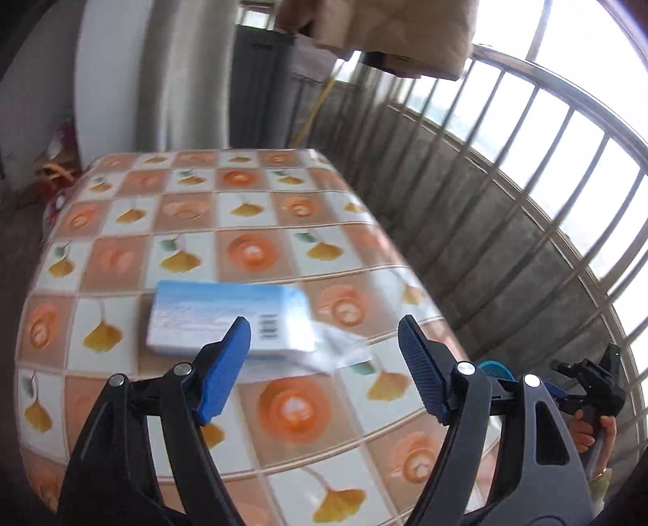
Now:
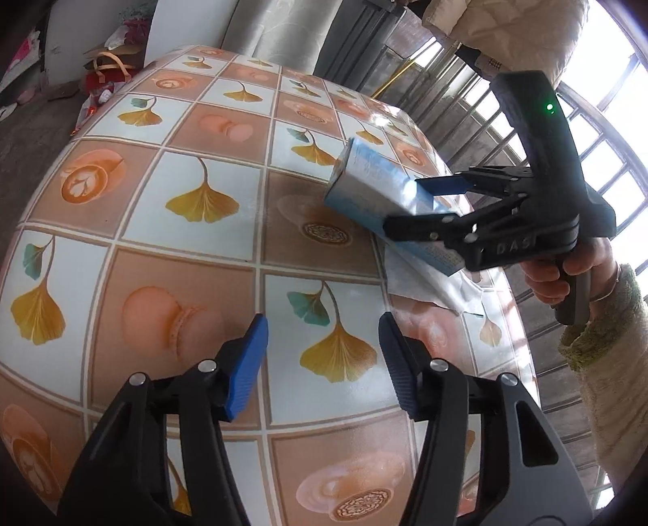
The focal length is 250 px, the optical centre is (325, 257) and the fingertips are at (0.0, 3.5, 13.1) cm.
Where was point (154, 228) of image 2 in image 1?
[80, 360]
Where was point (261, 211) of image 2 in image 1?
[136, 334]
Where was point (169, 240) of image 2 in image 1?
[89, 367]
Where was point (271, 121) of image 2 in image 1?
[148, 238]
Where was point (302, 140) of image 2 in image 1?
[171, 250]
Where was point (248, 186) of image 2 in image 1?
[128, 314]
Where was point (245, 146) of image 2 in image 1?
[127, 275]
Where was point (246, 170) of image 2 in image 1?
[127, 299]
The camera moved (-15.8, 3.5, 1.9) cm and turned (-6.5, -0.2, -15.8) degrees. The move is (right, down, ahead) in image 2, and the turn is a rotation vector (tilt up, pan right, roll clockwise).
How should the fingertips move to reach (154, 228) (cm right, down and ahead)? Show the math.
Same point in image 1: (80, 360)
Lens distortion: too large to triangulate
Estimated depth ≈ 13.0 cm
Right of the camera ≈ -10.8 cm
Down from the camera ≈ -1.8 cm
Offset = (right, down, depth) - fingertips = (-10.8, -1.8, 13.0) - (0.0, 3.5, 13.1) = (-10.8, -5.3, -0.1) cm
Between the fingers? no
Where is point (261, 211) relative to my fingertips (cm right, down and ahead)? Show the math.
Same point in image 1: (136, 334)
Lens distortion: too large to triangulate
Estimated depth ≈ 17.7 cm
Right of the camera ≈ -4.7 cm
Down from the camera ≈ -3.4 cm
Offset = (right, down, depth) - fingertips = (-4.7, -3.4, 17.7) - (0.0, 3.5, 13.1) = (-4.7, -6.9, 4.6) cm
Between the fingers? no
